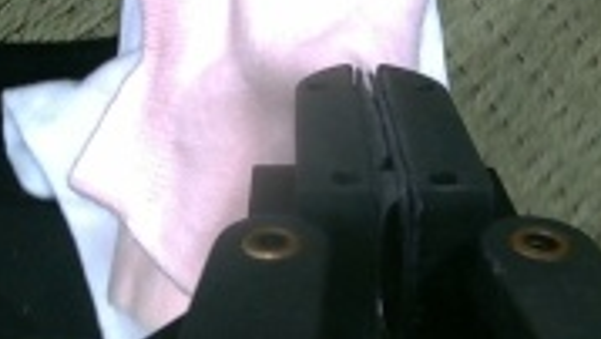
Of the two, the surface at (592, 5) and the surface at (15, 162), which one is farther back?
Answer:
the surface at (592, 5)
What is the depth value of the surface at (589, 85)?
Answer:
roughly 31 cm
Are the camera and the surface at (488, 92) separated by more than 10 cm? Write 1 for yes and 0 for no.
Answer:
1
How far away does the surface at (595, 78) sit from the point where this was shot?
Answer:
roughly 31 cm
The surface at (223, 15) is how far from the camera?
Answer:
roughly 15 cm
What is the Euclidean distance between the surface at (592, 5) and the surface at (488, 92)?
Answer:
roughly 7 cm
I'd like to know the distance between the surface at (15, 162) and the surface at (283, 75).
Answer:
roughly 14 cm
